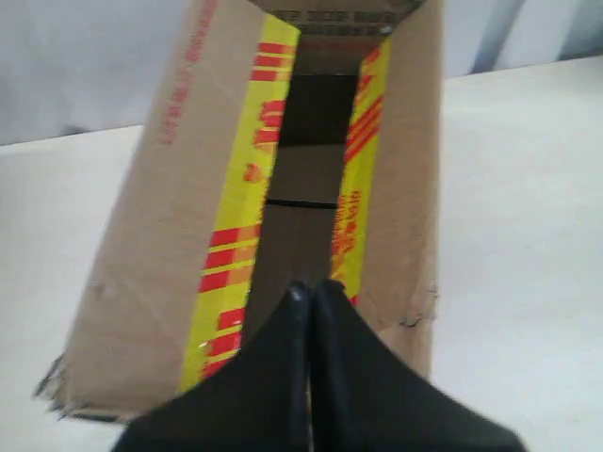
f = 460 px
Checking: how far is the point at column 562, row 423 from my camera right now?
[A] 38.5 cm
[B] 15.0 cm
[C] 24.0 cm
A
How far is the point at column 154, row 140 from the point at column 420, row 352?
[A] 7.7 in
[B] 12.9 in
A
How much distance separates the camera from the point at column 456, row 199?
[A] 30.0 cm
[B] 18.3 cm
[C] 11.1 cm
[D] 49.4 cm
D
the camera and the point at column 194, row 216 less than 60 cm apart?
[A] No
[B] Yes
B
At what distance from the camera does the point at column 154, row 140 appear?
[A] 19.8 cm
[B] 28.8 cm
B
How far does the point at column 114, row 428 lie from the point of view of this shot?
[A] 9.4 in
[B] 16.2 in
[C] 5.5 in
B
